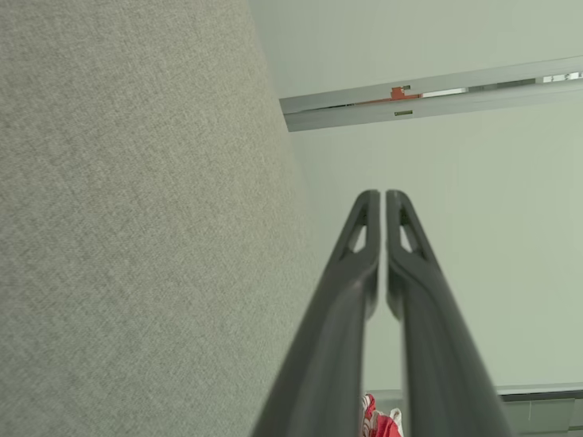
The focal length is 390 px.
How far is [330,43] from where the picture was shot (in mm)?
678

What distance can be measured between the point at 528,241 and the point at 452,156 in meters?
0.301

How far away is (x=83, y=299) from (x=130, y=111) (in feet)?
0.314

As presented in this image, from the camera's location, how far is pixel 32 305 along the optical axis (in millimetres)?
173

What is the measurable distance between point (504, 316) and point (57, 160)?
108.4cm

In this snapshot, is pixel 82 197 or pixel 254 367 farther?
pixel 254 367

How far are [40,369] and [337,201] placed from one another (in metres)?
0.741

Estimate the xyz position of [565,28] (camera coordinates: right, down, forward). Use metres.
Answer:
(0.461, -0.324, 0.557)

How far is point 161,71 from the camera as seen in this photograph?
0.244m

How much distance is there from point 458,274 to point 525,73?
0.509m

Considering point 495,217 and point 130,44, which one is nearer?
point 130,44

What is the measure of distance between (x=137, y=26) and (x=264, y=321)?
23.4 cm

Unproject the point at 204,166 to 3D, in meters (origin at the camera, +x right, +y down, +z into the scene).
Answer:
(-0.058, -0.036, 0.278)

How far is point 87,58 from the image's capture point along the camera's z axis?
0.196 meters

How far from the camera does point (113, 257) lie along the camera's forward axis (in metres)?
0.207

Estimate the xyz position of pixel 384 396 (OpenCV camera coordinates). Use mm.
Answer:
(289, 552, 1219)

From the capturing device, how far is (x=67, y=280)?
18.6 cm

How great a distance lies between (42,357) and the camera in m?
0.176

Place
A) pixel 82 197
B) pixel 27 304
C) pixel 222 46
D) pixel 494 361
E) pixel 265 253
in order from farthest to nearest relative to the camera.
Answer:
pixel 494 361 → pixel 265 253 → pixel 222 46 → pixel 82 197 → pixel 27 304

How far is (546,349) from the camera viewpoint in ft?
3.379

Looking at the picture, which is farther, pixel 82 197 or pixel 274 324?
pixel 274 324

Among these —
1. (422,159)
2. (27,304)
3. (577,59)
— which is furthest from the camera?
(422,159)

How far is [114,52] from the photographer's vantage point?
21.2 centimetres
